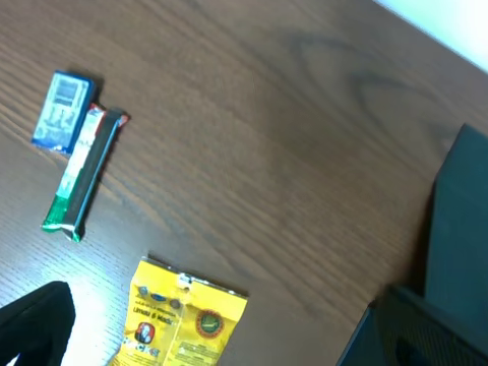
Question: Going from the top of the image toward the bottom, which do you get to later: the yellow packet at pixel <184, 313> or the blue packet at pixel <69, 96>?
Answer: The yellow packet.

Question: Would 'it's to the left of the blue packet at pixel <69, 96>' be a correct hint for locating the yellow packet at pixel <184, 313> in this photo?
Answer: No.

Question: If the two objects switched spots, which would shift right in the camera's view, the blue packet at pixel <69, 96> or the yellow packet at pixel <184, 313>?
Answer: The blue packet.

